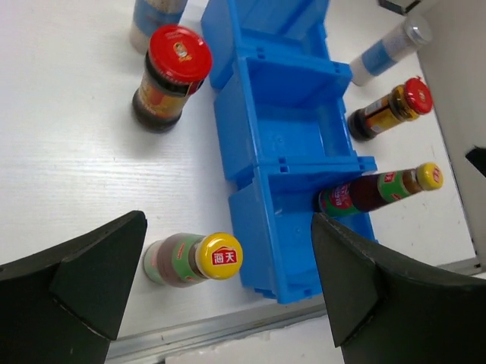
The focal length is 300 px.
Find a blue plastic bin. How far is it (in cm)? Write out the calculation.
Location: (270, 208)
Opposite edges: (300, 165), (313, 295)
Apparent size = √((313 - 300)² + (295 - 165)²) = 131 px
Real size ≈ 15.0 cm
Distance = focal length · real size / apparent size = 300 · 15.0 / 131 = 34.4 cm
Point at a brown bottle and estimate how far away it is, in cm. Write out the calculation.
Location: (368, 192)
Opposite edges: (315, 210), (440, 169)
Apparent size = √((440 - 315)² + (210 - 169)²) = 132 px
Real size ≈ 19.0 cm
Distance = focal length · real size / apparent size = 300 · 19.0 / 132 = 43.2 cm
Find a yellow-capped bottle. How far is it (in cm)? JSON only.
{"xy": [184, 259], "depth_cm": 23.4}
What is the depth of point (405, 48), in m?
0.54
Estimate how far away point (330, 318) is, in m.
0.12
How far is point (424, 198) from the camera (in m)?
0.65
